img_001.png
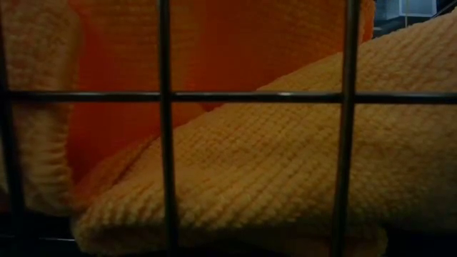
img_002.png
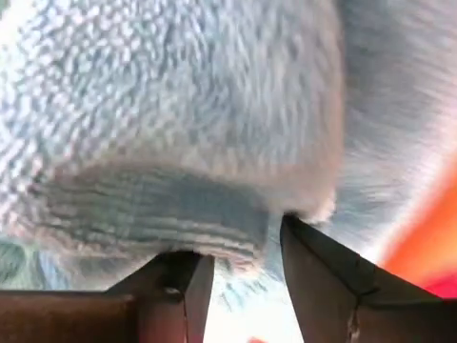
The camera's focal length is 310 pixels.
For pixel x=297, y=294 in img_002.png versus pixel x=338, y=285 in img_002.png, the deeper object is pixel x=297, y=294 in img_002.png.
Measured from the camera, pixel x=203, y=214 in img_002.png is 8.6 cm away.
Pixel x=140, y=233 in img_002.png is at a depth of 8.2 cm.
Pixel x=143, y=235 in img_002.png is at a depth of 8.2 cm.
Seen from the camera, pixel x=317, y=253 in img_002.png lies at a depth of 7.5 cm.
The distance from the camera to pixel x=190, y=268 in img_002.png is 6.6 cm.
